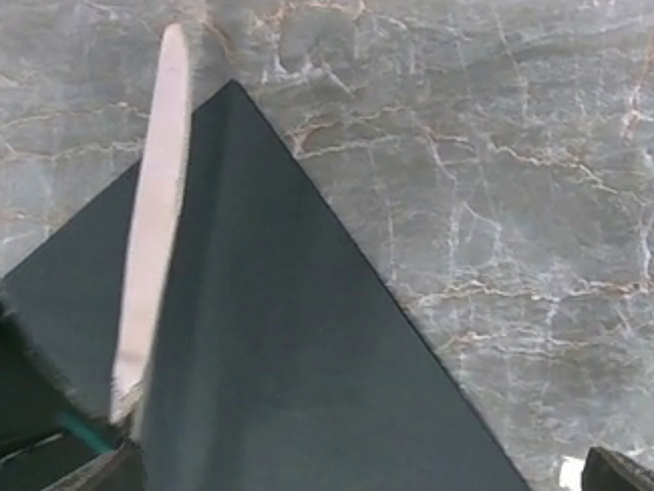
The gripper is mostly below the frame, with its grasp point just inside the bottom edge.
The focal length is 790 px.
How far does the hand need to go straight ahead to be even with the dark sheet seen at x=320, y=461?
89 mm
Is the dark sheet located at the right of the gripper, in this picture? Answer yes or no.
No
